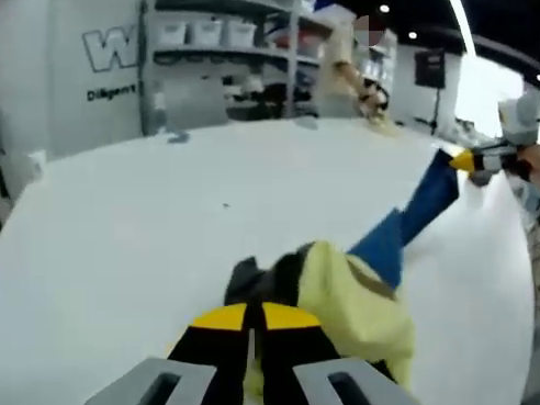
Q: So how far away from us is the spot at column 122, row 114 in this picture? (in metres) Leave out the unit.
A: 1.95
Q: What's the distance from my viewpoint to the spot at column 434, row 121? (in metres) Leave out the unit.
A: 1.72
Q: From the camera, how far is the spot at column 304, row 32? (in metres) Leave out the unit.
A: 2.59
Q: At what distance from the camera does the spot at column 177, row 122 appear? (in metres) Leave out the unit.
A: 1.54
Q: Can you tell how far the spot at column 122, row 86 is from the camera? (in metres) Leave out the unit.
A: 1.81
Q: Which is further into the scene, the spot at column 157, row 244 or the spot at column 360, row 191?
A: spot at column 360, row 191
